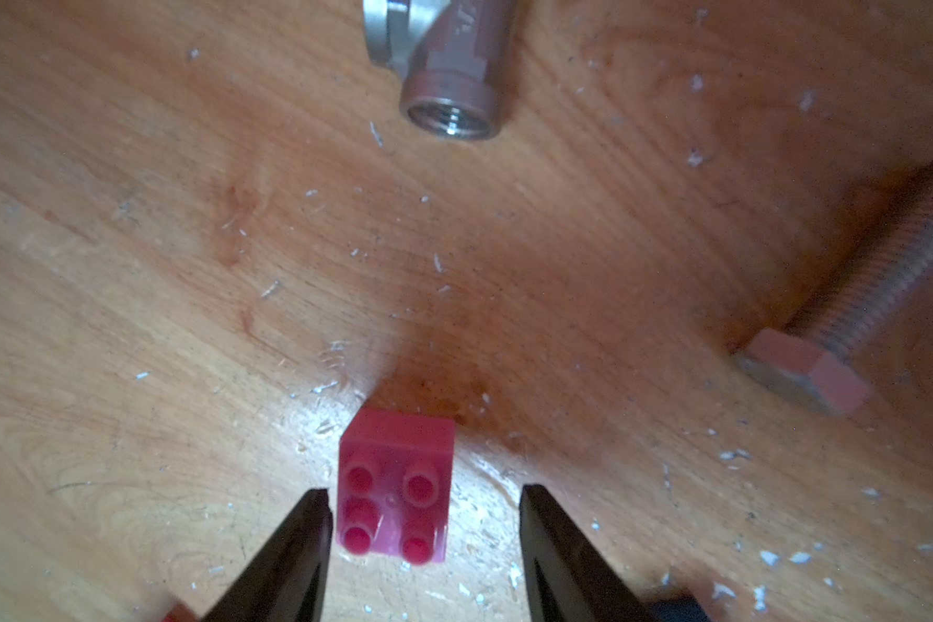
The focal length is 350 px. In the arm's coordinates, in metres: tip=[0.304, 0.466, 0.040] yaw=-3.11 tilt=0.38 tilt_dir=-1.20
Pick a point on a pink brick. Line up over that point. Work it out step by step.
Pink brick: at (396, 488)
Where the gripper would land: (427, 506)
Gap right in the image ≈ -0.008 m
Gap up in the image ≈ 0.006 m
Image right, in the arm's axes = (cos(yaw), sin(yaw)) = (cos(-3.11), sin(-3.11)) = (-1.000, -0.032)
Image up, in the arm's axes = (-sin(yaw), cos(yaw)) = (0.032, -1.000)
Move = gap right × image right + gap up × image up = -0.008 × (-1.000, -0.032) + 0.006 × (0.032, -1.000) = (0.008, -0.006) m
Target = tip + move = (0.304, 0.466) + (0.008, -0.006) = (0.312, 0.460) m
Distance to move = √(0.008² + (-0.006)²) = 0.010 m
Lined up to begin with (within 0.02 m)? 0.010 < 0.02, so yes
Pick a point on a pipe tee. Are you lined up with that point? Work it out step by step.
Pipe tee: at (450, 70)
Where the gripper would land: (427, 506)
Gap right in the image ≈ 0.005 m
Gap up in the image ≈ 0.102 m
Image right, in the arm's axes = (cos(yaw), sin(yaw)) = (cos(-3.11), sin(-3.11)) = (-1.000, -0.032)
Image up, in the arm's axes = (-sin(yaw), cos(yaw)) = (0.032, -1.000)
Move = gap right × image right + gap up × image up = 0.005 × (-1.000, -0.032) + 0.102 × (0.032, -1.000) = (-0.002, -0.102) m
Target = tip + move = (0.304, 0.466) + (-0.002, -0.102) = (0.302, 0.364) m
Distance to move = √((-0.002)² + (-0.102)²) = 0.102 m
Lined up (within 0.02 m)? 0.102 ≥ 0.02, so no
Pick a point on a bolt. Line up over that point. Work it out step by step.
Bolt: at (802, 375)
Where the gripper would land: (427, 506)
Gap right in the image ≈ 0.088 m
Gap up in the image ≈ 0.037 m
Image right, in the arm's axes = (cos(yaw), sin(yaw)) = (cos(-3.11), sin(-3.11)) = (-1.000, -0.032)
Image up, in the arm's axes = (-sin(yaw), cos(yaw)) = (0.032, -1.000)
Move = gap right × image right + gap up × image up = 0.088 × (-1.000, -0.032) + 0.037 × (0.032, -1.000) = (-0.087, -0.040) m
Target = tip + move = (0.304, 0.466) + (-0.087, -0.040) = (0.217, 0.426) m
Distance to move = √((-0.087)² + (-0.040)²) = 0.096 m
Lined up to begin with (within 0.02 m)? 0.096 ≥ 0.02, so no
